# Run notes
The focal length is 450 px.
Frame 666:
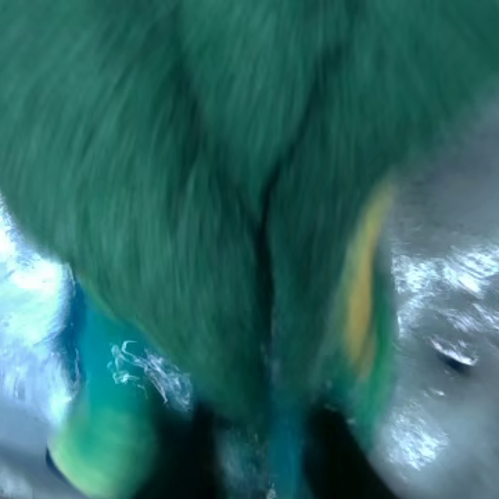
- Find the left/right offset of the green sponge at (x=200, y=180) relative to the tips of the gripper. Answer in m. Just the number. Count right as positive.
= -0.012
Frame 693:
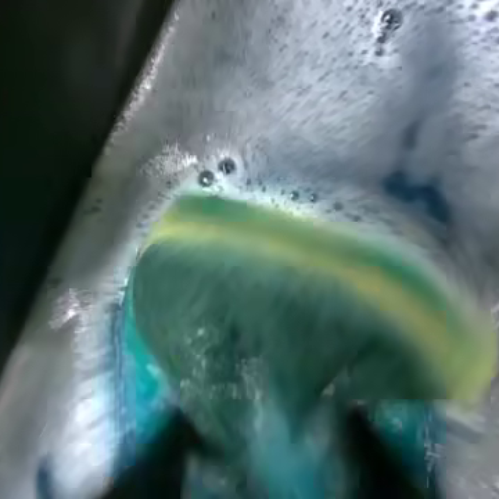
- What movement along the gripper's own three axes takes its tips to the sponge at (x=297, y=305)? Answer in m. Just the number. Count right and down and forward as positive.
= 0.007, -0.018, 0.012
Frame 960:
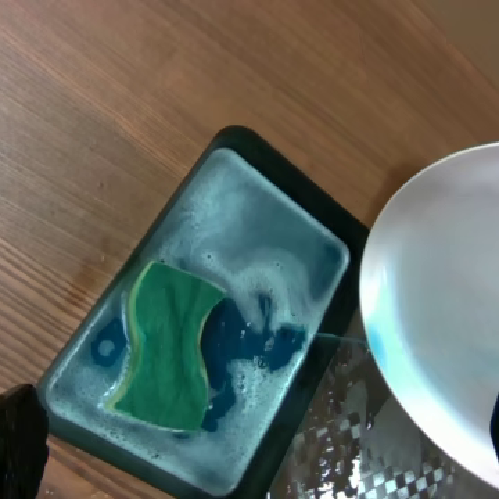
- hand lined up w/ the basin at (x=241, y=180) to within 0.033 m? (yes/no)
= No.
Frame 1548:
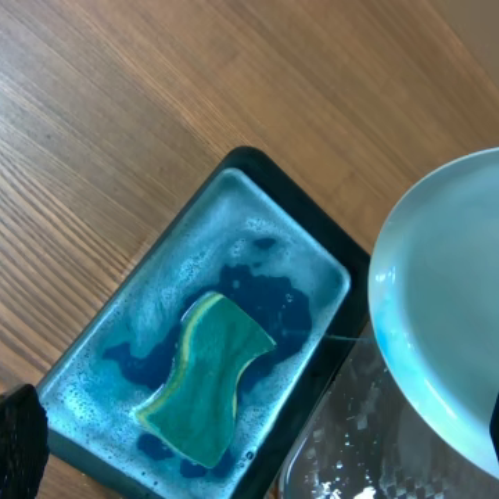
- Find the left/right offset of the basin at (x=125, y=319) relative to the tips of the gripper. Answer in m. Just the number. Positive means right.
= -0.111
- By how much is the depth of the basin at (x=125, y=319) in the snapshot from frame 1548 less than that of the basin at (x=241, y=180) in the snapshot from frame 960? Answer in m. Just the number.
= 0.062
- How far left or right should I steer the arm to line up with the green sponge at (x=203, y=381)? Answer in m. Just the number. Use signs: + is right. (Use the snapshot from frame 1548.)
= -0.054
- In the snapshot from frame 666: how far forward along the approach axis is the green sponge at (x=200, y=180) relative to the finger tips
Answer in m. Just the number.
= 0.008
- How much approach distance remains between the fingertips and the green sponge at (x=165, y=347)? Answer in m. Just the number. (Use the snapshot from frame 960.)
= 0.212
